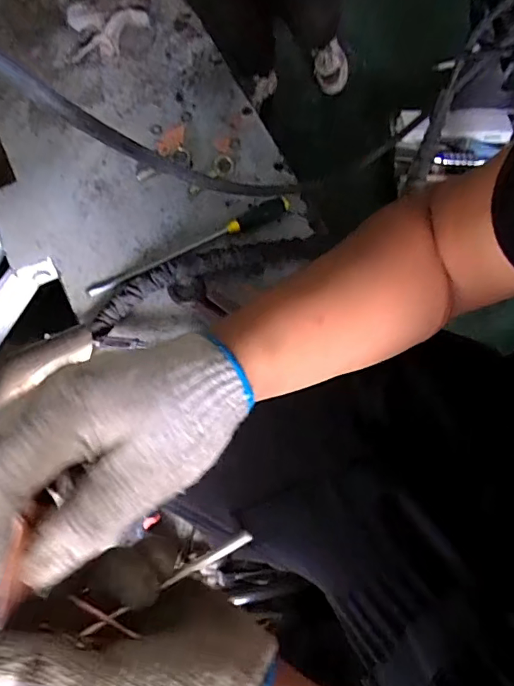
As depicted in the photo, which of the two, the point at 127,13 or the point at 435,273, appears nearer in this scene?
the point at 435,273

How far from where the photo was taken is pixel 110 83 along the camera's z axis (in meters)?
1.064

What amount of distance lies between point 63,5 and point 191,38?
0.329 metres

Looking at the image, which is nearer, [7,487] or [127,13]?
[7,487]

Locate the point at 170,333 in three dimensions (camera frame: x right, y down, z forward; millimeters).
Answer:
(-155, -18, 907)

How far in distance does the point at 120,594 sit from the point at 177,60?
1.113 meters

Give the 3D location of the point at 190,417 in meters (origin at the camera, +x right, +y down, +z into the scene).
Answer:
(-0.032, 0.036, 0.246)

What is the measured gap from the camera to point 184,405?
246 millimetres

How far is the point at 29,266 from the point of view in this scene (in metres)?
0.941

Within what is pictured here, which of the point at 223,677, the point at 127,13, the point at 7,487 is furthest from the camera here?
the point at 127,13

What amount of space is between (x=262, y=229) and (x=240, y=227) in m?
0.041

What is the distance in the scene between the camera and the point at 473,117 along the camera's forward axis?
1.515 meters

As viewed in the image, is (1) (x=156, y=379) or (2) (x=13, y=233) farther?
(2) (x=13, y=233)

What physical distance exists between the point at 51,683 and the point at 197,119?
1026mm

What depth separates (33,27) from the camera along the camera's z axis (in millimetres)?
1195

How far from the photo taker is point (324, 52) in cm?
162.8

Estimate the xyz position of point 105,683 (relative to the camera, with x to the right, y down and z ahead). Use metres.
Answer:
(-0.068, 0.152, 0.227)

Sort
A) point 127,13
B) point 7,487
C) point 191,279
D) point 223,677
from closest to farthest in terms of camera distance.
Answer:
point 7,487 < point 223,677 < point 191,279 < point 127,13

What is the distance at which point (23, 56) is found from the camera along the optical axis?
3.482 ft

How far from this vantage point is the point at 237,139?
1.040 meters

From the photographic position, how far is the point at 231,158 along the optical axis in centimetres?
99.8

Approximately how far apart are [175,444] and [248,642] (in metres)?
0.117

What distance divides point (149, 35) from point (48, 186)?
41.0 cm
